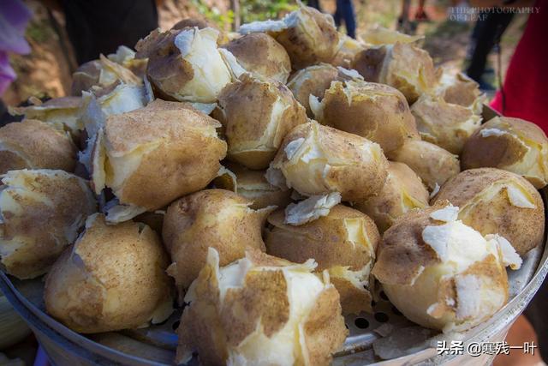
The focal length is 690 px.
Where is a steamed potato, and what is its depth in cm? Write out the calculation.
Pixel: (443, 268)
Edges: (381, 243), (506, 296)
Apparent span = sqrt((506 - 381)**2 + (296 - 243)**2) = 136 px
Physical span ~ 7.0 cm
Depth = focal length * physical span / apparent span = 690 * 7.0 / 136 = 35.5 cm
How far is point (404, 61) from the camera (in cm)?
48.7
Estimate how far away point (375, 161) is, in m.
0.387
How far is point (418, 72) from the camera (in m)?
0.491
